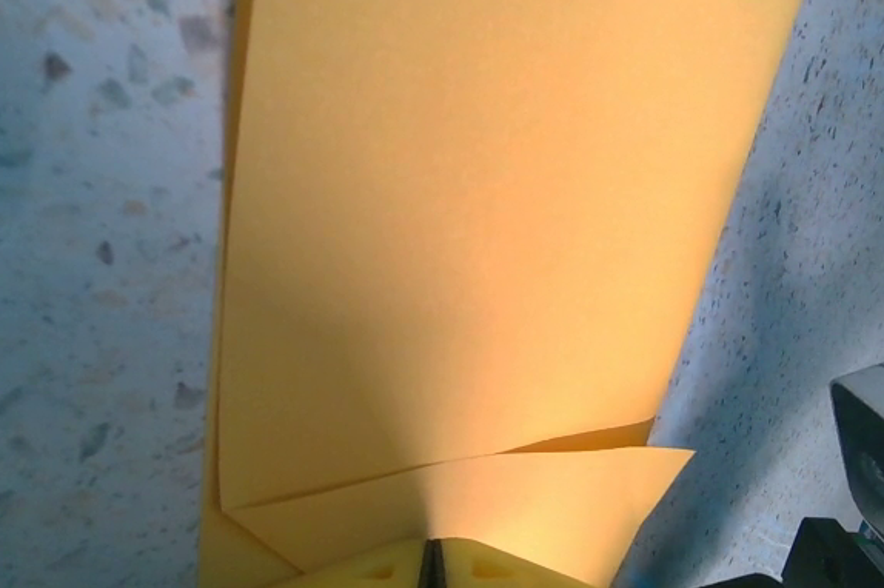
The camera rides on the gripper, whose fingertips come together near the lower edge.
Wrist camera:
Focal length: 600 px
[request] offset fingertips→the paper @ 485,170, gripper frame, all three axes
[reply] Right by 0.7 cm; up by 5.8 cm; forward by 1.2 cm
